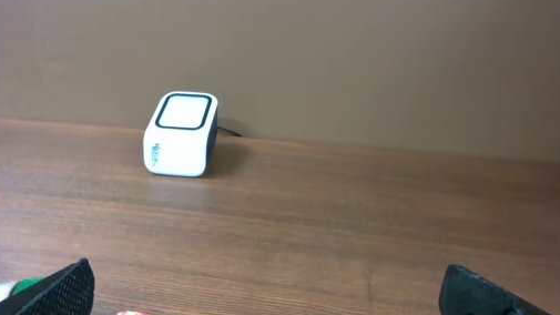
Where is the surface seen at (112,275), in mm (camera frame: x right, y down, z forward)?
(-159, 112, 336)

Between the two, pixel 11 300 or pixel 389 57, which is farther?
pixel 389 57

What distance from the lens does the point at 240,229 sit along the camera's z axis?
41.2cm

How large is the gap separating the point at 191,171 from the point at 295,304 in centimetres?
25.0

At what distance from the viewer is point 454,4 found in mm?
516

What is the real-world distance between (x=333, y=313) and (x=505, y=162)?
1.491 ft

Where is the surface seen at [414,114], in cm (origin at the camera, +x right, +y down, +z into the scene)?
(21.9, -7.0, 59.5)

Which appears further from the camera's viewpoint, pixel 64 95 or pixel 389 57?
pixel 64 95

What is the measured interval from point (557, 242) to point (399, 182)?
7.49 inches

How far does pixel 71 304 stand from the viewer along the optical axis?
3.28 inches

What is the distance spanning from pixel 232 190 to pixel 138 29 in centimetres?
31.1

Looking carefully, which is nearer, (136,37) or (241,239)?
(241,239)

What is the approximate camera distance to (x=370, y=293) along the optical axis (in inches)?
13.37

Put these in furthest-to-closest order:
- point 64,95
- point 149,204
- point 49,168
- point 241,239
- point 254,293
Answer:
point 64,95, point 49,168, point 149,204, point 241,239, point 254,293

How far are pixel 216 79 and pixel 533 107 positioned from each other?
0.508 metres

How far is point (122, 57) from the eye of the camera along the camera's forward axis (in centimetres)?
58.9

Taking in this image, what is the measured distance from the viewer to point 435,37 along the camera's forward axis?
539 mm

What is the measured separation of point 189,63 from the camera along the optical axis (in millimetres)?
586

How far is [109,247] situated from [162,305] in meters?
0.101

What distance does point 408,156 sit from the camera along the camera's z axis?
1.992 feet

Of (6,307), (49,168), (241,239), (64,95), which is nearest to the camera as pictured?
(6,307)

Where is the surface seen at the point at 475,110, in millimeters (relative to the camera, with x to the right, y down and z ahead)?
(313, -76, 584)

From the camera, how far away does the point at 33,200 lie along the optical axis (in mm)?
434
